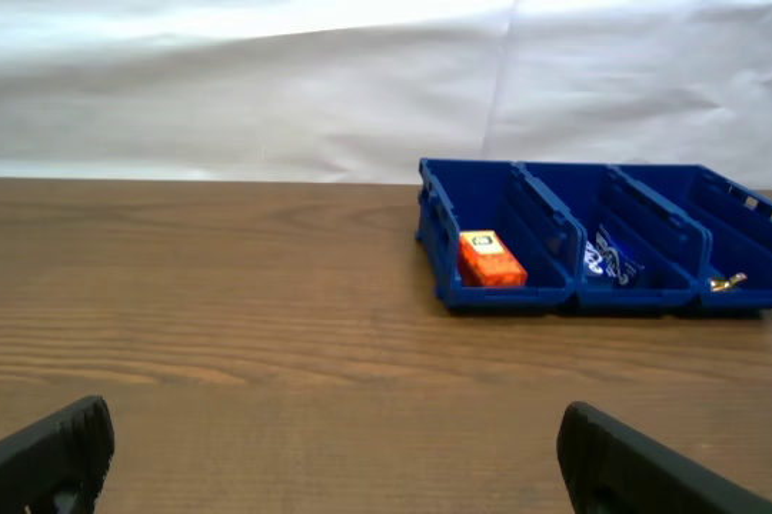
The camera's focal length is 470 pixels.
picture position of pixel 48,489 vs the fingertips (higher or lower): Lower.
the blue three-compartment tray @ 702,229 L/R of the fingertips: Right.
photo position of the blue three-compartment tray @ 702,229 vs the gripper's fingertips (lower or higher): Higher.
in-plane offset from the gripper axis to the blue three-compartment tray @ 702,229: Right by 27 cm / down by 6 cm.
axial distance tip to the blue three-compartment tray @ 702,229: 27 cm.
